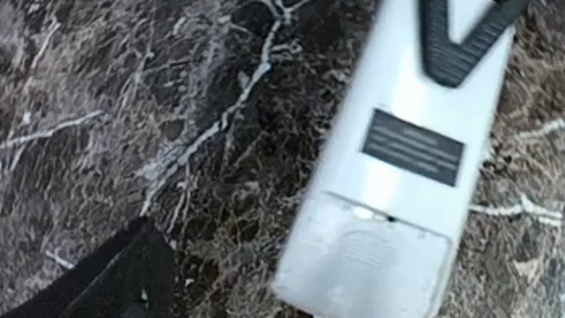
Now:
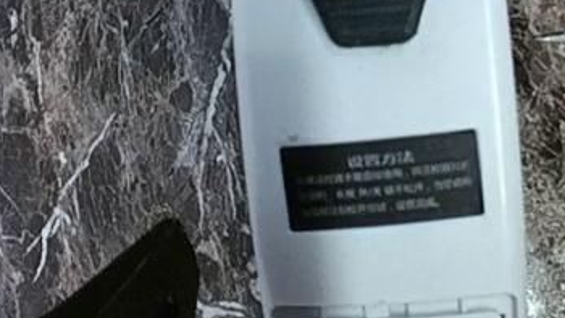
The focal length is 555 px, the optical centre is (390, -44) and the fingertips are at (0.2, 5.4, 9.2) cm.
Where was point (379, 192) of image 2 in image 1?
[410, 152]
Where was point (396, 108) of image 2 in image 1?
[435, 117]
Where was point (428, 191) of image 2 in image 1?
[434, 163]
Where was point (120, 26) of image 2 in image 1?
[144, 54]
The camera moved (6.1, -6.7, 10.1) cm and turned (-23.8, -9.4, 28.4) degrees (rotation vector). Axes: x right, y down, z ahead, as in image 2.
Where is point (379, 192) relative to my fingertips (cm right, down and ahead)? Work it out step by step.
Match in image 1: (410, 152)
Lens distortion: large, but it mostly cancels out here
Without the rotation = (410, 152) rotated by (23.8, 9.4, -28.4) degrees = (531, -130)
Parallax in y = -130 - 192 = -322 px
Pixels from centre = -130 - (-44) = -86 px
Depth = (focal length * move down - pixels from centre * move ahead) / parallax = (555 * (-6.7) - (-86) * 10.1) / (-322) = (-3718.5 - (-868.6)) / (-322) = -2849.9 / (-322) = 8.9 cm
Right of the camera ≈ -0.2 cm
Down from the camera ≈ 4.0 cm
Offset = (right, down, depth) - fingertips = (-0.2, 4.0, 8.9) - (0.2, 5.4, 9.2) = (-0.4, -1.4, -0.3) cm
Between the fingers? maybe
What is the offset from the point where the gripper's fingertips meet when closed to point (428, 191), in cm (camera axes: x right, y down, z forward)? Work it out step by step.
Match in image 1: (434, 163)
Lens distortion: large, but it mostly cancels out here
Without the rotation = (434, 163) rotated by (23.8, 9.4, -28.4) degrees = (557, -132)
Parallax in y = -132 - 191 = -323 px
Pixels from centre = -132 - (-44) = -88 px
Depth = (focal length * move down - pixels from centre * move ahead) / parallax = (555 * (-6.7) - (-88) * 10.1) / (-323) = (-3718.5 - (-888.8)) / (-323) = -2829.7 / (-323) = 8.8 cm
Right of the camera ≈ 0.6 cm
Down from the camera ≈ 3.9 cm
Offset = (right, down, depth) - fingertips = (0.6, 3.9, 8.8) - (0.2, 5.4, 9.2) = (0.4, -1.5, -0.4) cm
Between the fingers? maybe
